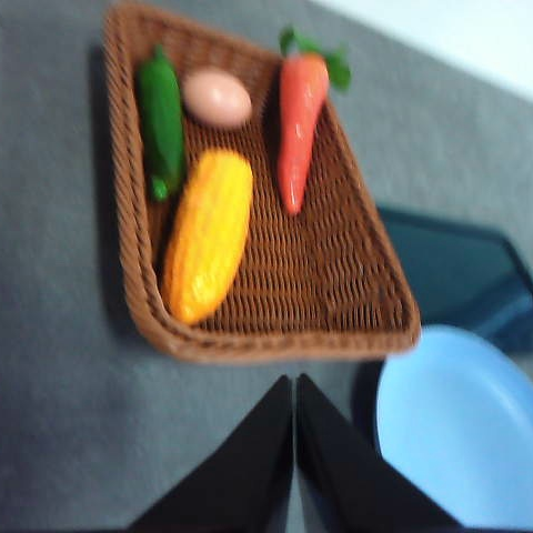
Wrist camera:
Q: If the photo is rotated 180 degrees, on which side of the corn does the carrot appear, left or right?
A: left
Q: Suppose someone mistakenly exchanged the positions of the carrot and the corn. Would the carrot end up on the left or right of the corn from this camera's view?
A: left
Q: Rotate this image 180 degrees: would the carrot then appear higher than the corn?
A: no
